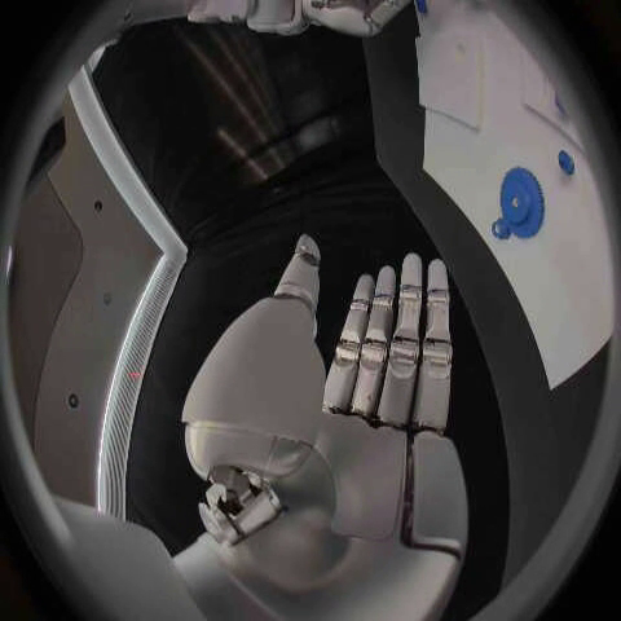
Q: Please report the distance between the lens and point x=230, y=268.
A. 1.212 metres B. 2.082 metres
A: A
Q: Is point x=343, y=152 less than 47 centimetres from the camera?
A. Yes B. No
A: B
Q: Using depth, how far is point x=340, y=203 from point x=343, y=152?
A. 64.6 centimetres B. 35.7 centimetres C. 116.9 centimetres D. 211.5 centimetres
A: B
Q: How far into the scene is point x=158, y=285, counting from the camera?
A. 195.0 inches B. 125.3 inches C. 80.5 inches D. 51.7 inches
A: D
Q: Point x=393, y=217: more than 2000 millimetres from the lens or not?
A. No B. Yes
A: A
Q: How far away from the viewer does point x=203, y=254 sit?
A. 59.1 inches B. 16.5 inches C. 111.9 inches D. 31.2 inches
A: A
